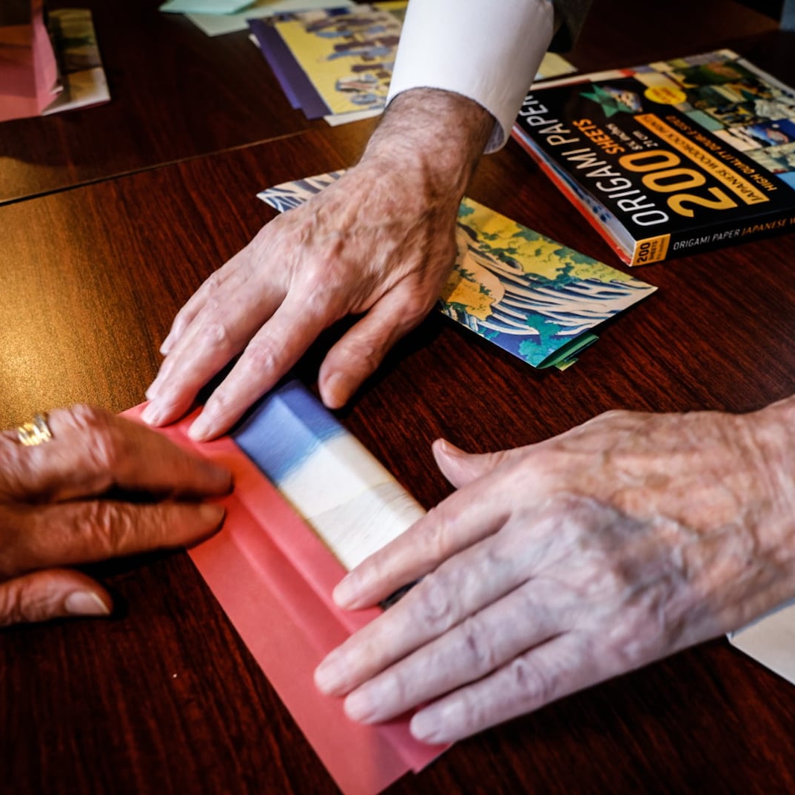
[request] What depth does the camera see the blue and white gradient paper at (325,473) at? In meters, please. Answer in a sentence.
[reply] Looking through the camera, the blue and white gradient paper at (325,473) is about 0.293 m away.
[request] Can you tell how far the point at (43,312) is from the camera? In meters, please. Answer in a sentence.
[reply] From where the picture was taken, the point at (43,312) is about 0.360 m away.
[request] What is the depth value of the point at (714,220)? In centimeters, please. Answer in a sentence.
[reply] The camera sees the point at (714,220) at a depth of 39.8 cm.
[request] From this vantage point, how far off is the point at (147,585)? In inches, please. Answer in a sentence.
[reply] The distance from the camera to the point at (147,585) is 10.6 in.
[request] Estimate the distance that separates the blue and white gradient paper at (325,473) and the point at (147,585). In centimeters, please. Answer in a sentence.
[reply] The estimated distance from the point at (147,585) to the blue and white gradient paper at (325,473) is 6.7 cm.
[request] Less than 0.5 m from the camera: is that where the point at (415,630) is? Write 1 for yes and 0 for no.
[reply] 1
